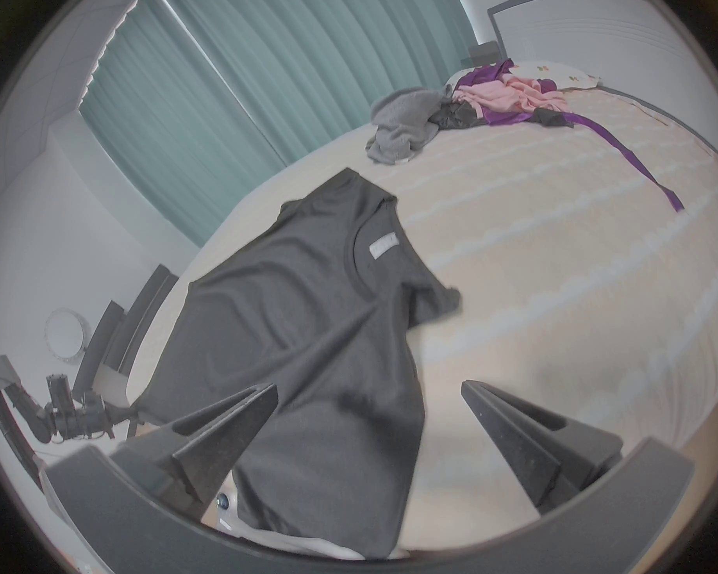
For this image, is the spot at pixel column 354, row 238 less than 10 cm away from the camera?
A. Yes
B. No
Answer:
B.
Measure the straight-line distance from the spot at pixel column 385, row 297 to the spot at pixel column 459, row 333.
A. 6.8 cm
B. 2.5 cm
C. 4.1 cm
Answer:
A.
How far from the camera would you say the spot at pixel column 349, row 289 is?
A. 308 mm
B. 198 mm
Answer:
B.
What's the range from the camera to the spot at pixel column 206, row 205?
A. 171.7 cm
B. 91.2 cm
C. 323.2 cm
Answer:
A.
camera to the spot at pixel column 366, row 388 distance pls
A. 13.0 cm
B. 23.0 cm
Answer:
A.
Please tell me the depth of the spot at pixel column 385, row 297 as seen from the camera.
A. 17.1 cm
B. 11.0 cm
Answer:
A.
